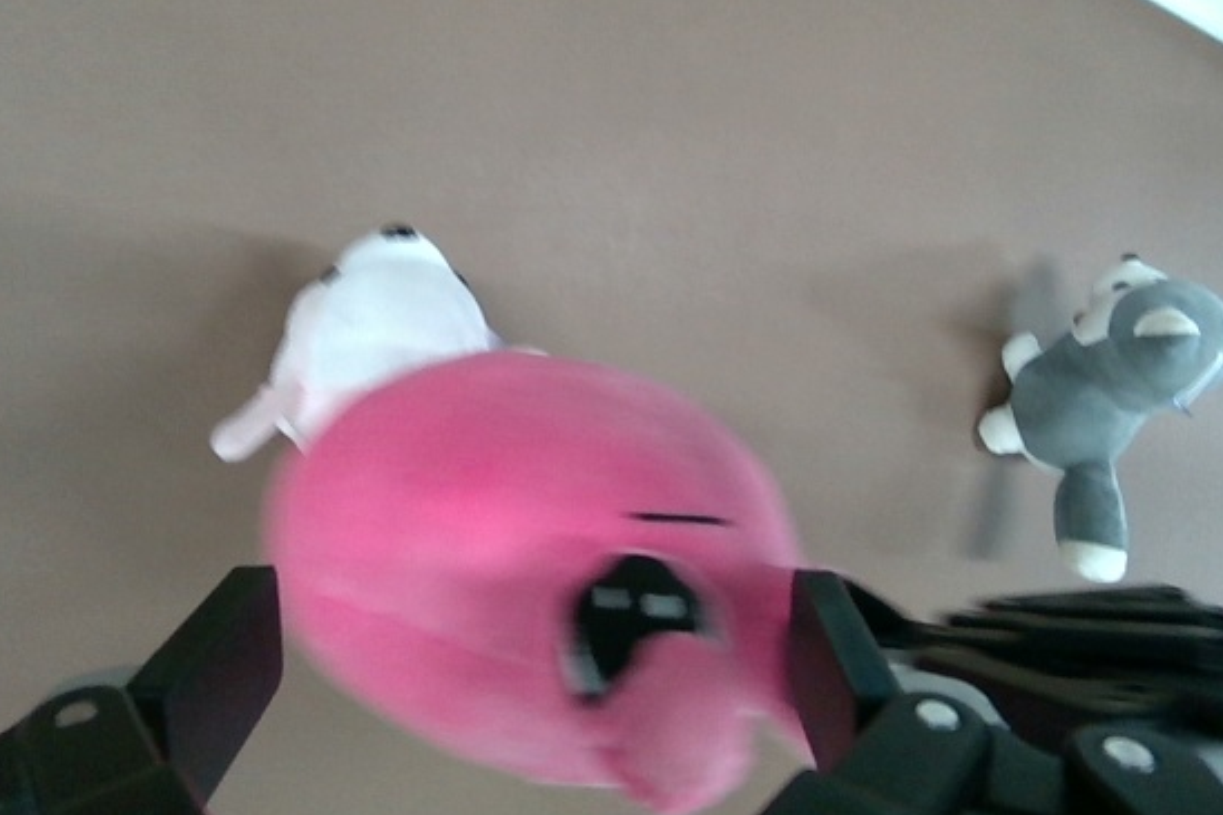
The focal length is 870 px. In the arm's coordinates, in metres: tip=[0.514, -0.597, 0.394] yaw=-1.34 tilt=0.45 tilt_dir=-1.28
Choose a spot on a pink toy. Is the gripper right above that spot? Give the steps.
Pink toy: at (530, 552)
Spot straight below the gripper: (535, 620)
Gap right in the image ≈ 0.000 m
Gap up in the image ≈ 0.012 m
Image right, in the arm's axes = (cos(yaw), sin(yaw)) = (cos(-1.34), sin(-1.34)) = (0.229, -0.973)
Image up, in the arm's axes = (-sin(yaw), cos(yaw)) = (0.973, 0.229)
Move = gap right × image right + gap up × image up = 0.000 × (0.229, -0.973) + 0.012 × (0.973, 0.229) = (0.012, 0.003) m
Target = tip + move = (0.514, -0.597) + (0.012, 0.003) = (0.526, -0.594) m
Distance to move = √(0.012² + 0.003²) = 0.012 m
Lined up (within 0.02 m)? 0.012 < 0.02, so yes
